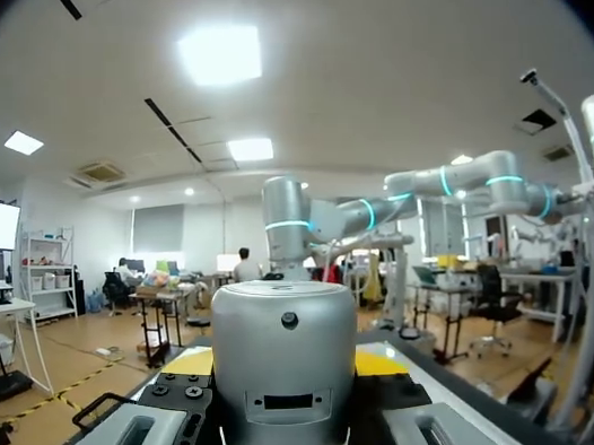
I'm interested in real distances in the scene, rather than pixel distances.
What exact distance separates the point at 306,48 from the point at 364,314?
150.79 inches

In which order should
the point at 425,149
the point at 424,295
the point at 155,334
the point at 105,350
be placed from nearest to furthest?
the point at 105,350 < the point at 155,334 < the point at 424,295 < the point at 425,149

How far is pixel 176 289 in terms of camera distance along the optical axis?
2058 millimetres

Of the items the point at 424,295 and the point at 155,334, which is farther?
the point at 424,295

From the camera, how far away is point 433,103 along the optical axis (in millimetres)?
2127

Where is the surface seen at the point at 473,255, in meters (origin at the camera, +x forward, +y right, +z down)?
(4.172, 3.887, 0.600)

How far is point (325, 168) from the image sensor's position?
412.0cm

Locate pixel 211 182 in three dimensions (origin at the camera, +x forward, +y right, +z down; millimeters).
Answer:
(4189, -1559, -767)

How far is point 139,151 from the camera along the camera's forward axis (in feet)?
9.246

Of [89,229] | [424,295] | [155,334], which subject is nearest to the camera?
[155,334]

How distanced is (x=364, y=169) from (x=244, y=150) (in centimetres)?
214.9

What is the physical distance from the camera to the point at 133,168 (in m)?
3.297

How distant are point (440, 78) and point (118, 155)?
13.646 ft

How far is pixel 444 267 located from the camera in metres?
4.140

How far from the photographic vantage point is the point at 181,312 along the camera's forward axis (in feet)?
10.328

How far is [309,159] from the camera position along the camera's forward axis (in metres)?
3.847

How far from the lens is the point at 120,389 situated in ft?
3.818

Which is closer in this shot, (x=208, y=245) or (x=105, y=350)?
(x=105, y=350)

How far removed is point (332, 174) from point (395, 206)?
3599 millimetres

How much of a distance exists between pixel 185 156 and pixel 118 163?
1191 millimetres

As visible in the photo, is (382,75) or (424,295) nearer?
(382,75)

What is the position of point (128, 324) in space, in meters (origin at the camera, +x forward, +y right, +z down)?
(2.942, -2.784, 1.599)

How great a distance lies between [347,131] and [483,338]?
10.087 feet
